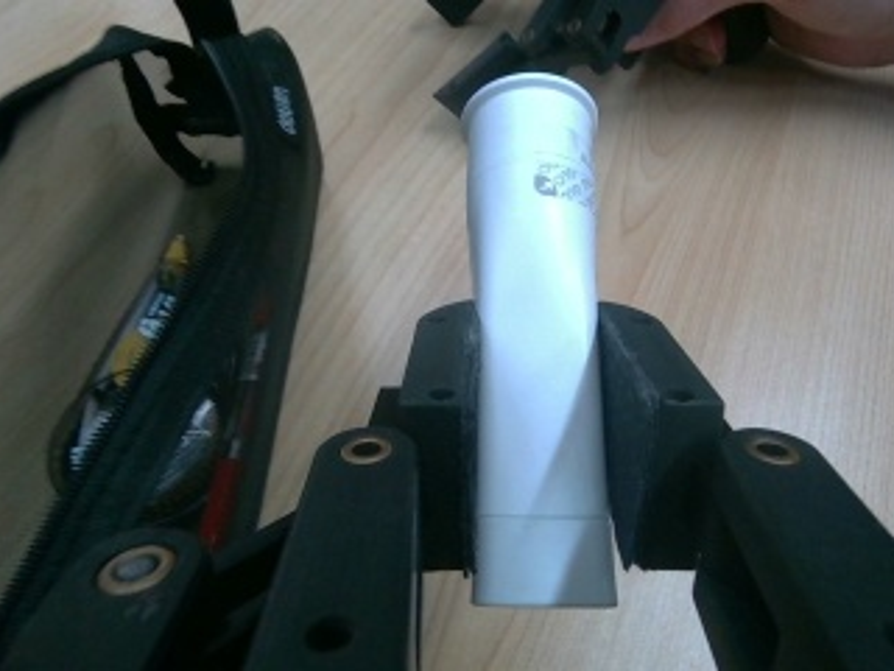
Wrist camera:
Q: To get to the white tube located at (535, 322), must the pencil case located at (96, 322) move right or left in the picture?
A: right
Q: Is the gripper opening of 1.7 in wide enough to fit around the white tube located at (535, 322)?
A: Yes
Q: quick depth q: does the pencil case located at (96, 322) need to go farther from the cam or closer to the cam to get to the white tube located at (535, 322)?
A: closer
